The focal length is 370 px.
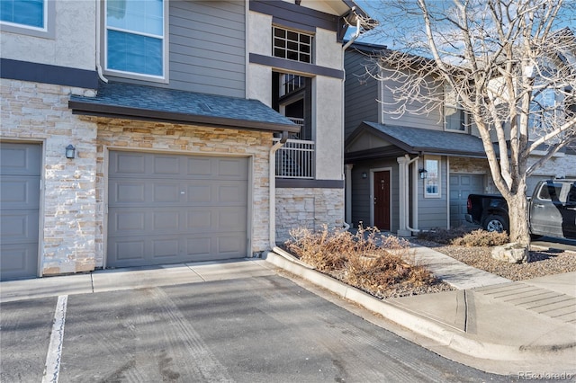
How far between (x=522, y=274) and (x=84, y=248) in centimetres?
798

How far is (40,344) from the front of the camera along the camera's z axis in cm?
394

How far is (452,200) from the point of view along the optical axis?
13.2m

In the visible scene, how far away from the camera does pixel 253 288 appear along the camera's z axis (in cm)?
621

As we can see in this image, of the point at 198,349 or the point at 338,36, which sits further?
the point at 338,36

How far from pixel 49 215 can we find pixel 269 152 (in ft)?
15.1

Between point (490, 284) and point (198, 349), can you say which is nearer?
point (198, 349)

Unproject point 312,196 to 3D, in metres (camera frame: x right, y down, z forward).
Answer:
(0.68, 0.14, 10.14)

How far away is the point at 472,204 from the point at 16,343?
1183cm

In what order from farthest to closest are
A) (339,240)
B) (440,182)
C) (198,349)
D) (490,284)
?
1. (440,182)
2. (339,240)
3. (490,284)
4. (198,349)

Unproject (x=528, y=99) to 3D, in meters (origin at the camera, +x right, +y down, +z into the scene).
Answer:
(5.22, -2.00, 8.06)

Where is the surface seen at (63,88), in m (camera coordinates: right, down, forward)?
(-3.95, -1.81, 6.53)

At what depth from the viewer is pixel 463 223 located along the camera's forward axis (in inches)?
526

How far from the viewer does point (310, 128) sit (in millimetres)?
10906

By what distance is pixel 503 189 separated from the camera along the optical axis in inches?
321

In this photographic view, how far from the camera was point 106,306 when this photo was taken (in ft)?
16.9

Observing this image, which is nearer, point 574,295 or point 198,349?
point 198,349

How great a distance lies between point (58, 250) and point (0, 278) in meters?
0.96

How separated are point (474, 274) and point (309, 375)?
15.3 ft

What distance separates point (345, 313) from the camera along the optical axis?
202 inches

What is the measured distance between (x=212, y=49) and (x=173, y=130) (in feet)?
8.00

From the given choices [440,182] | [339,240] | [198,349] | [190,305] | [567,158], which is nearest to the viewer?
[198,349]

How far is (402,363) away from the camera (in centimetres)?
371
